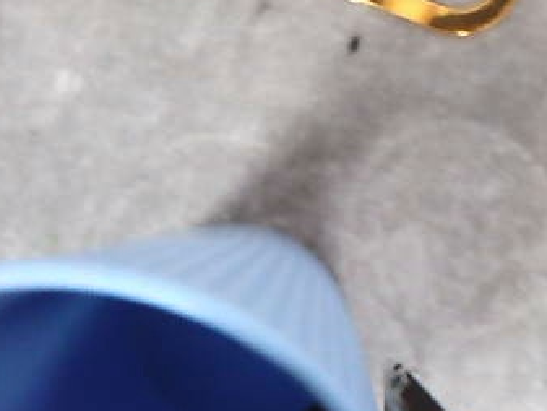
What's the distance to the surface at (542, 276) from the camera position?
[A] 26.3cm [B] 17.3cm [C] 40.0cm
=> B
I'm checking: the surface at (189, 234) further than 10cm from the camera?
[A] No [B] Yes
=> B
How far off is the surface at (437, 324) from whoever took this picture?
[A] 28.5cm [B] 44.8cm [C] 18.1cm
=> C
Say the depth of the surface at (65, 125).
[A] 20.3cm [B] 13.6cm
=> A
